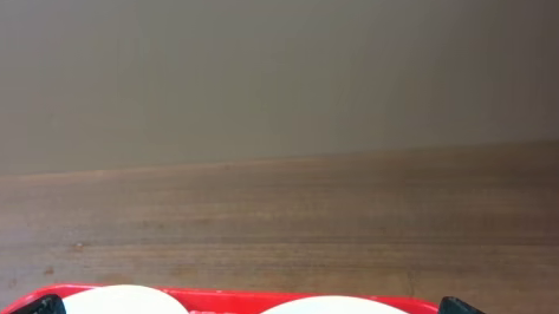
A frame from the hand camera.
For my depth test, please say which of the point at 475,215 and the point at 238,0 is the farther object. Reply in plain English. Of the pair the point at 475,215 and the point at 238,0, the one farther out is the point at 238,0.
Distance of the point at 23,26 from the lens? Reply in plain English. The z-distance from the camera to the point at 23,26 is 57.3 cm.
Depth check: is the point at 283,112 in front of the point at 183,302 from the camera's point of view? No.
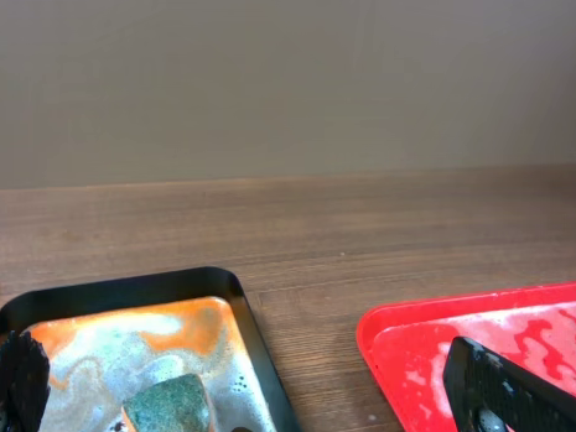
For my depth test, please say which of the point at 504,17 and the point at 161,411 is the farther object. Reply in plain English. Of the pair the point at 504,17 and the point at 161,411, the one farther out is the point at 504,17.
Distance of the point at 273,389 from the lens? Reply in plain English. The z-distance from the camera to the point at 273,389 is 26.3 cm.
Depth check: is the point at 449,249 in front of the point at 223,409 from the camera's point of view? No.
